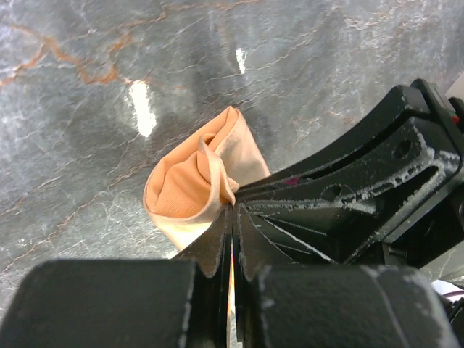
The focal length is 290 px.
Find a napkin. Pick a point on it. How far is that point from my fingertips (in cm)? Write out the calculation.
Where the fingertips would meet: at (232, 210), depth ≈ 14.9 cm
Napkin: at (189, 185), depth ≈ 14.6 cm
Ahead = object depth - fingertip depth = 14.6 - 14.9 = -0.3 cm
Right of the fingertips ≈ -2.2 cm
Down from the fingertips ≈ -1.3 cm
Distance = √(ahead² + right² + down²) = √((-0.3)² + (-2.2)² + (-1.3)²) = 2.6 cm
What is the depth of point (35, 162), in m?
0.129
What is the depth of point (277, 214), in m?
0.146
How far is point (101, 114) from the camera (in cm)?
13.7
